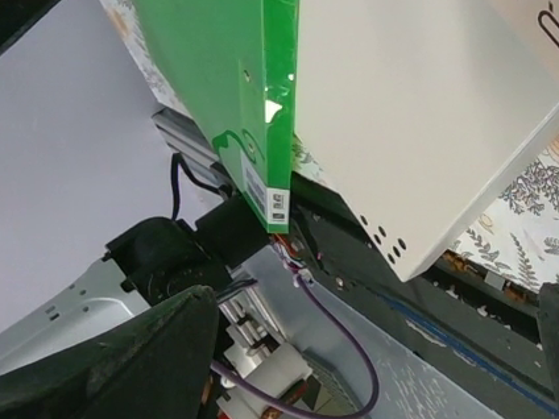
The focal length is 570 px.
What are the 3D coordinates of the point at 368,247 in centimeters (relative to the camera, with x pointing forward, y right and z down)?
(42.6, 6.8, 2.8)

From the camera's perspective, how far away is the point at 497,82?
18.0 centimetres

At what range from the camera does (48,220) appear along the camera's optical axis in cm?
82.5

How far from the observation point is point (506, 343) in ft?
1.060

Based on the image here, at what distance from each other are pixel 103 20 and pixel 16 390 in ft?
2.518

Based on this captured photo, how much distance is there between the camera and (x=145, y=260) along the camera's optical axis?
0.549 meters

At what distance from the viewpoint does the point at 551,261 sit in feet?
0.790

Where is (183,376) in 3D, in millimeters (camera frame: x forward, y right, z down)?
(128, -20, 36)

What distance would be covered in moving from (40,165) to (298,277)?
0.378 metres

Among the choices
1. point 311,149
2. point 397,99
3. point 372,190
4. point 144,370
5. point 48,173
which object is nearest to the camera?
point 144,370

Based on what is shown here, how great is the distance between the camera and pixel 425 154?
0.248 m

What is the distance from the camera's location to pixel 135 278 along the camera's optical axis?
0.541m

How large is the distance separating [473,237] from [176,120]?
0.566 metres

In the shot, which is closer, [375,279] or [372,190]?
[372,190]

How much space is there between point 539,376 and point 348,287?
0.225m

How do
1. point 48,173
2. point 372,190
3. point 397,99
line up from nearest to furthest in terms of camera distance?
1. point 397,99
2. point 372,190
3. point 48,173

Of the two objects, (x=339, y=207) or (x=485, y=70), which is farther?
(x=339, y=207)

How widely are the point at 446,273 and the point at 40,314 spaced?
0.366m

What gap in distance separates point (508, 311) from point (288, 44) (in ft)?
0.643

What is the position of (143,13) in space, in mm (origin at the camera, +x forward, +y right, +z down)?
(553, -121, -179)

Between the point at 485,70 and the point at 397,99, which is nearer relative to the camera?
the point at 485,70

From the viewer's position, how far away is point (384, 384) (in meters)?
0.638

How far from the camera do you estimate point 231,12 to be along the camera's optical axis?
34.1 cm
